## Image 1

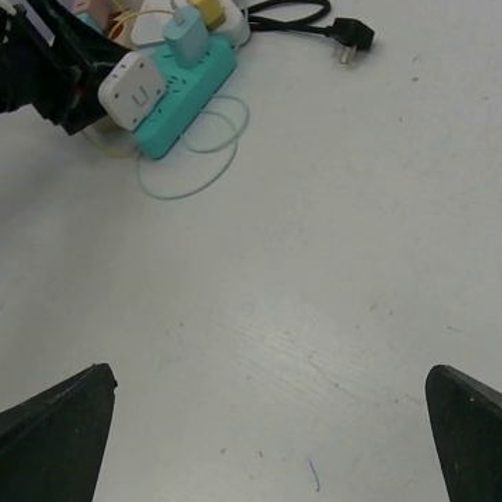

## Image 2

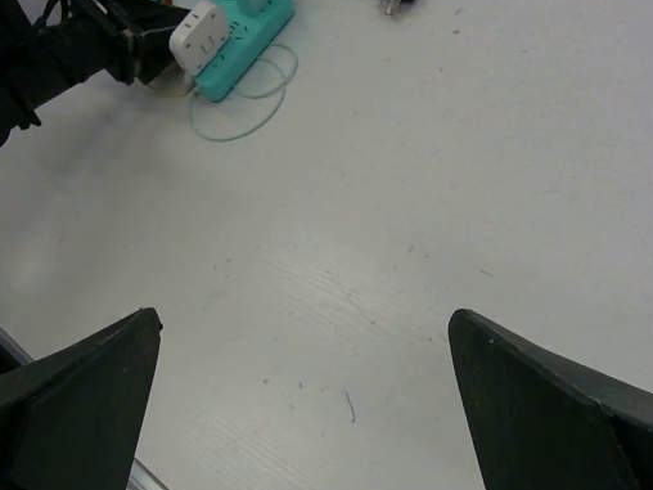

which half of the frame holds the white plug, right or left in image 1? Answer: left
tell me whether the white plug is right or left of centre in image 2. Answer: left
